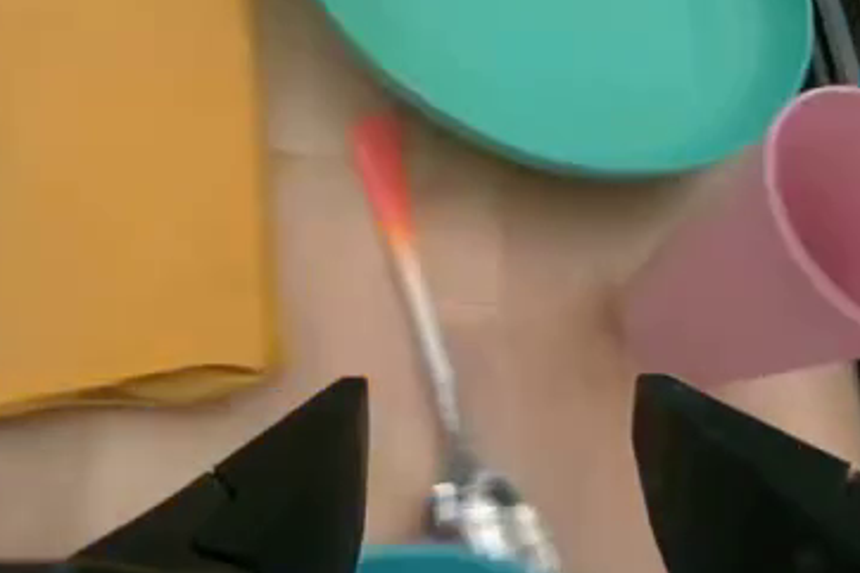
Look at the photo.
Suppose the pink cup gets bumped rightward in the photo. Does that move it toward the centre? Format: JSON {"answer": "no"}
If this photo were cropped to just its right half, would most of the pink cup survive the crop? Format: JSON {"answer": "yes"}
